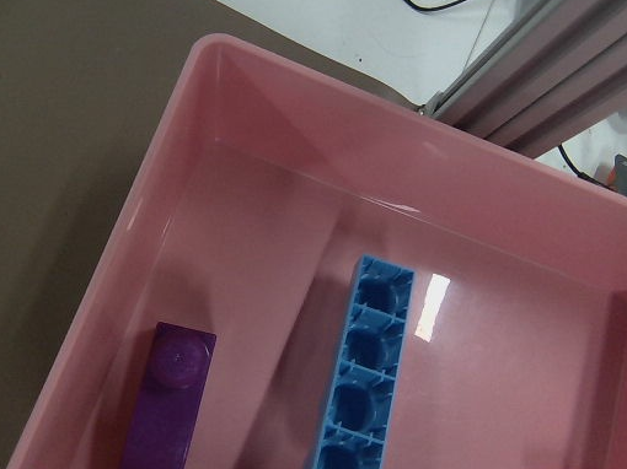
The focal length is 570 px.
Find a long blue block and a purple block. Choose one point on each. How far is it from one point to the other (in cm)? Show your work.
Long blue block: pixel (359, 397), depth ≈ 30.3 cm
Purple block: pixel (165, 414), depth ≈ 27.7 cm
Offset across the image ≈ 9.7 cm
Depth offset = 30.3 - 27.7 = 2.6 cm
Total distance = sqrt(offset across the image^2 + depth offset^2) = sqrt(9.7^2 + 2.6^2) = 10.0 cm
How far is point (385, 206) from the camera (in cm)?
36.4
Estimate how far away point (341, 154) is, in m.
0.324
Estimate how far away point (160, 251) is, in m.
0.332
